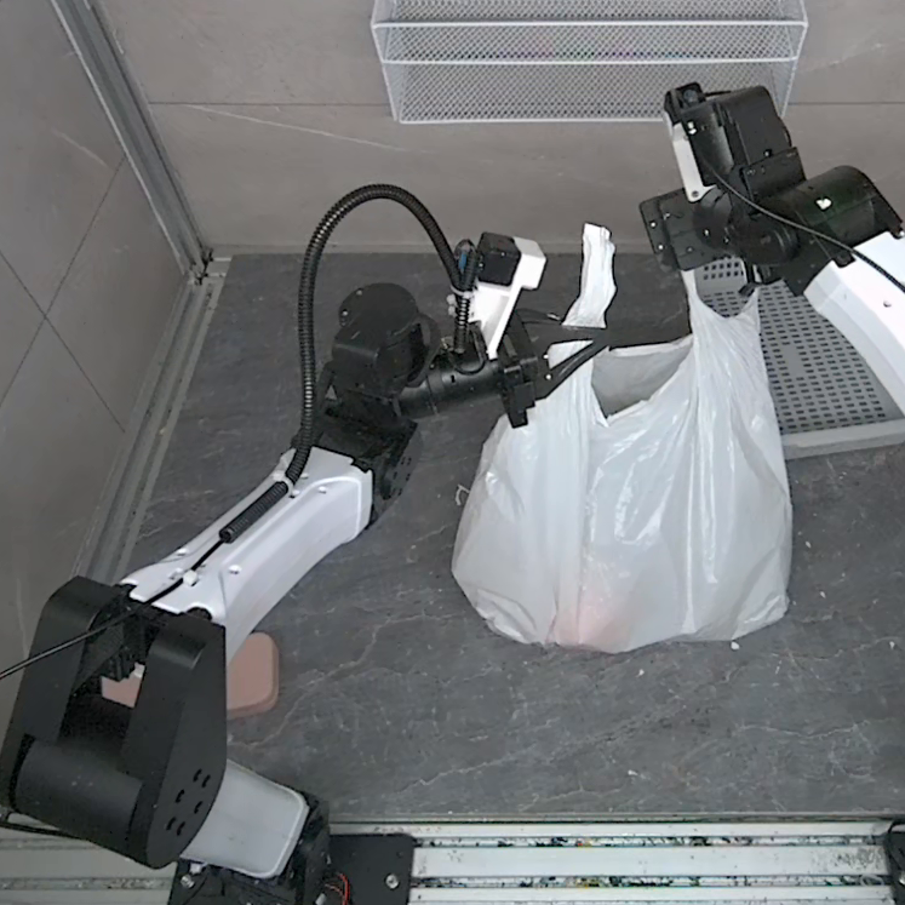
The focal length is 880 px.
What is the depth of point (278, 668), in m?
0.86
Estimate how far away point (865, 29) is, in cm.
101.6
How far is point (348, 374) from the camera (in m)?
0.64
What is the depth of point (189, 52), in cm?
103.2
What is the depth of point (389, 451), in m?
0.64
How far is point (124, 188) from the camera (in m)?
1.10
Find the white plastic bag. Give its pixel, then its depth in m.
(637, 497), 0.820 m
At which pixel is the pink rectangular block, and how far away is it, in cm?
(255, 665), 85.3 cm
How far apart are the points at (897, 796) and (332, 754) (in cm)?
51.8
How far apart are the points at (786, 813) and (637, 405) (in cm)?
38.9
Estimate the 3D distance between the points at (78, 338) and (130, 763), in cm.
67.7
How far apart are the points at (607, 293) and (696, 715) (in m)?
0.43
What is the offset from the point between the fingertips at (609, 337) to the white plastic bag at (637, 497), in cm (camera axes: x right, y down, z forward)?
2.9, 14.9, 7.8
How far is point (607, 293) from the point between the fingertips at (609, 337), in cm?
5.2
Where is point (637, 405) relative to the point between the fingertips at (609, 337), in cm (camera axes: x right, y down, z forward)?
2.9, 6.4, 7.7
